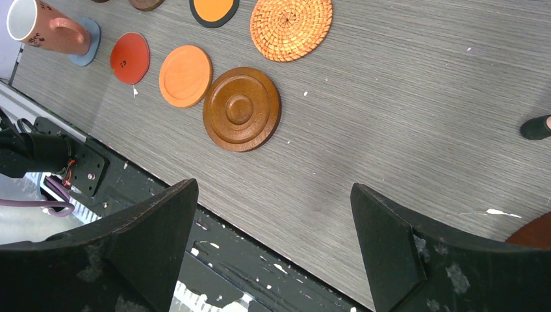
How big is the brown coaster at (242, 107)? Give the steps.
Real size: about 10.7 cm
Edges: (242, 67), (242, 151)
Size in the image = 151 - 67 = 84 px
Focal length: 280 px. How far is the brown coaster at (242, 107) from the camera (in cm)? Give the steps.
Distance = focal length * real size / size in the image = 280 * 10.7 / 84 = 35.7 cm
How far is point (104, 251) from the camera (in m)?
0.07
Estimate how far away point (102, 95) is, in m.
0.47
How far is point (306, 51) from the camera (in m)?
0.34
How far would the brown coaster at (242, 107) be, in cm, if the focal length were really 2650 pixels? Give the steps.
Distance = focal length * real size / size in the image = 2650 * 10.7 / 84 = 337.6 cm
